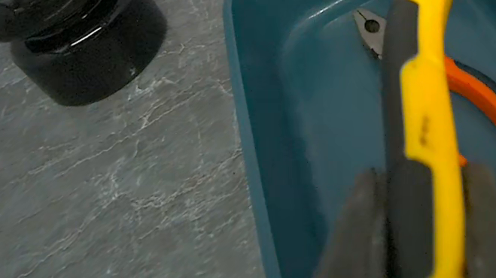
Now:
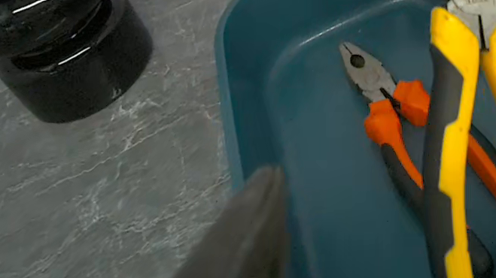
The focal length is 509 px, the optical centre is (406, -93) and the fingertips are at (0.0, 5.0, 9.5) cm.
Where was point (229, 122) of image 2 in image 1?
[240, 93]
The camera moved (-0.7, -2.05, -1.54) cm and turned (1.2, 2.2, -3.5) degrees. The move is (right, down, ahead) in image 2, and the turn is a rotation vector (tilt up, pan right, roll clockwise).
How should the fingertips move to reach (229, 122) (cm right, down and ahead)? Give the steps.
In image 1: (240, 93)
Lens distortion: small, but non-square pixels can throw off triangulation
Depth by eye ≈ 26.9 cm
Right of the camera ≈ -9.4 cm
Down from the camera ≈ 10.7 cm
From the fingertips = (right, down, depth) − fingertips = (-9.4, 10.7, 26.9) − (0.0, 5.0, 9.5) = (-9.4, 5.7, 17.4) cm
Between the fingers? no
